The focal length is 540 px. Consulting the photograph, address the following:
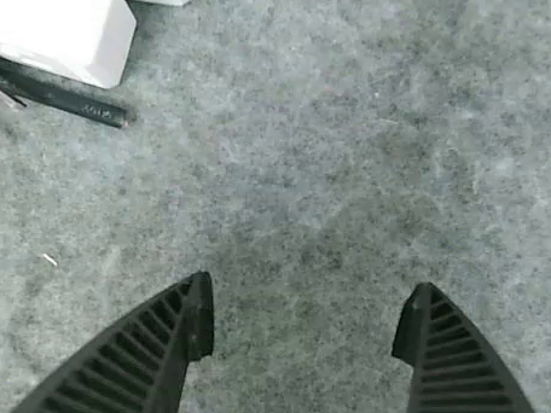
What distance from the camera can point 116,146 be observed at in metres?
0.140

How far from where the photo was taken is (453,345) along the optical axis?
9.9 centimetres

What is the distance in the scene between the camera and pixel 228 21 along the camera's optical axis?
145 millimetres

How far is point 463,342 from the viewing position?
99 millimetres

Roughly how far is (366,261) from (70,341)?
0.077 m

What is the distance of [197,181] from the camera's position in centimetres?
14.0

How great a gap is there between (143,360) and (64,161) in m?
0.065

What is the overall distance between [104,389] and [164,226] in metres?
0.057

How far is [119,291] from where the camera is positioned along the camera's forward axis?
136 mm

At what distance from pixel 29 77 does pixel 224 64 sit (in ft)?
0.165

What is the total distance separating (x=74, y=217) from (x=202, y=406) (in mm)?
57

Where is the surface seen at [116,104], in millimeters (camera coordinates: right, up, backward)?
(-42, 27, -142)

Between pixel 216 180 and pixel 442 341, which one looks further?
pixel 216 180

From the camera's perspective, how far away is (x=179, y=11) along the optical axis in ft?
0.476

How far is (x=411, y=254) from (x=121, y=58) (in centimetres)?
8.8

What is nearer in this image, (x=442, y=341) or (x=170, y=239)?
(x=442, y=341)

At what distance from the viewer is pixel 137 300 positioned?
136mm

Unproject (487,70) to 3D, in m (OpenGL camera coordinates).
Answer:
(0.056, 0.036, -0.146)

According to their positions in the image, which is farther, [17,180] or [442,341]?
[17,180]

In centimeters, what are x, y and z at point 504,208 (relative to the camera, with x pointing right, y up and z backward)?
(5.9, 0.0, -14.3)

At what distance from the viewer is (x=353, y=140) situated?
0.143m
